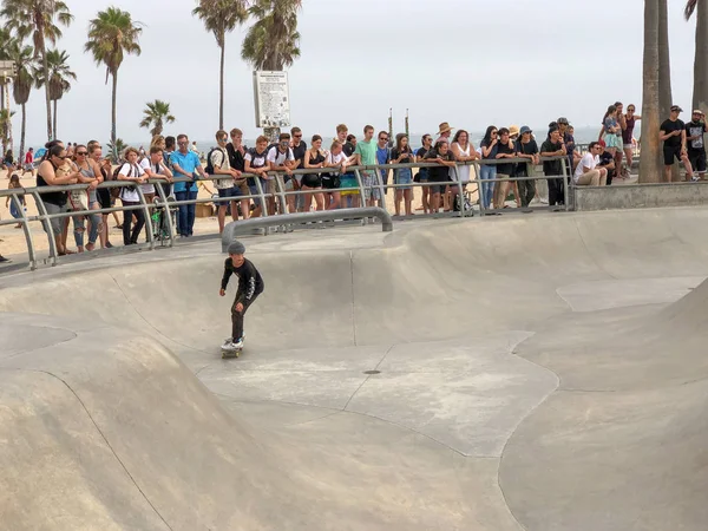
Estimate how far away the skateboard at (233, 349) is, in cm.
978.9
